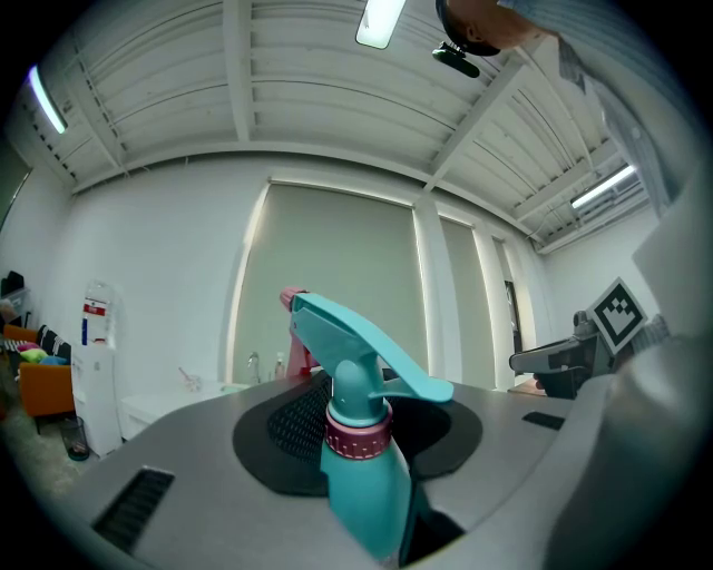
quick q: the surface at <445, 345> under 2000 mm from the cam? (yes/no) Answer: Yes.
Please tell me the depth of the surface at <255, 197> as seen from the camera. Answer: 116.7 cm.
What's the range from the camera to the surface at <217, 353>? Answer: 80.3 cm.
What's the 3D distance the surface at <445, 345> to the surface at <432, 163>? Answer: 185.1 cm.
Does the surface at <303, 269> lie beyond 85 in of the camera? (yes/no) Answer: No.
